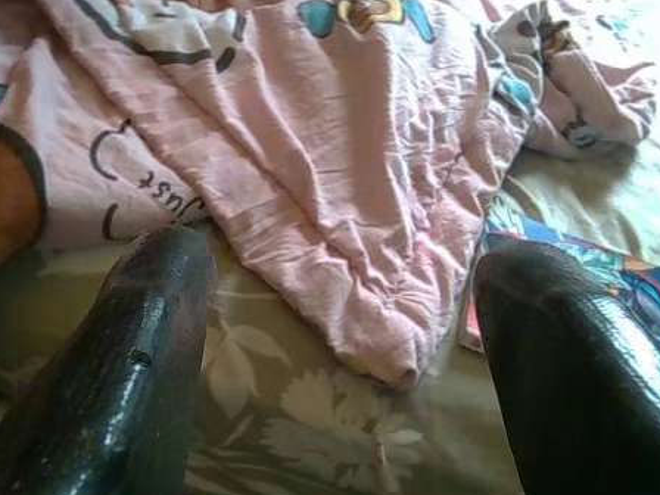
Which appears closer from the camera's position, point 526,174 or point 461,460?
point 461,460

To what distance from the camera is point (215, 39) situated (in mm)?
474

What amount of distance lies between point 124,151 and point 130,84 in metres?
0.06

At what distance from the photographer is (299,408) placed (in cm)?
38.1

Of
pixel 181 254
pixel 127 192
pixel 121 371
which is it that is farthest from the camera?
pixel 127 192

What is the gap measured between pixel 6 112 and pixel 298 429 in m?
0.27

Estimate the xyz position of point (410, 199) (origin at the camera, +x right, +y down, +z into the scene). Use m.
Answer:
(0.060, -0.037, 0.457)

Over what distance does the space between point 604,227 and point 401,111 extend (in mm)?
229

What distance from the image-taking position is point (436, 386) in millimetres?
393

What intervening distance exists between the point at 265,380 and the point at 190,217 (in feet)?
0.39

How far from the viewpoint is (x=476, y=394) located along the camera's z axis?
0.40m

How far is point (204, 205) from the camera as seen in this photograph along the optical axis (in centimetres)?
39.7

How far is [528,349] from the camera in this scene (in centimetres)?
8.2

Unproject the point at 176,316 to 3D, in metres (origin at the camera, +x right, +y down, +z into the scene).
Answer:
(-0.019, 0.008, 0.073)

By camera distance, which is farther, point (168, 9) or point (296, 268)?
point (168, 9)

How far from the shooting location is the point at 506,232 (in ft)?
1.60

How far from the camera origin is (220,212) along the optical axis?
1.292 ft

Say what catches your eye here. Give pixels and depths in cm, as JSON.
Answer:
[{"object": "blanket", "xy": [316, 100], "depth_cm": 46.6}]
